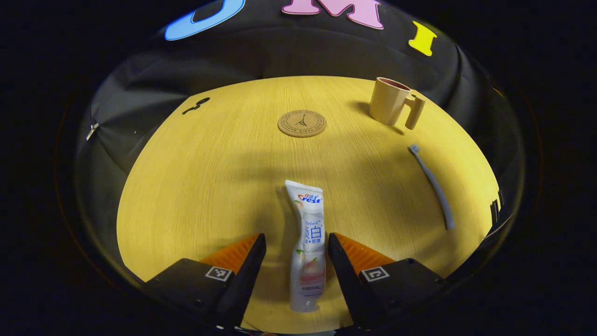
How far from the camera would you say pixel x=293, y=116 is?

262 mm.

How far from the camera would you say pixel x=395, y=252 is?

116 mm.

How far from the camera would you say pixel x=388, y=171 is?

183 mm.

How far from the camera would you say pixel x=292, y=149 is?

210 mm.

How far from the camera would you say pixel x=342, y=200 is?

160 mm.

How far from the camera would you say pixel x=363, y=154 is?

203 mm.

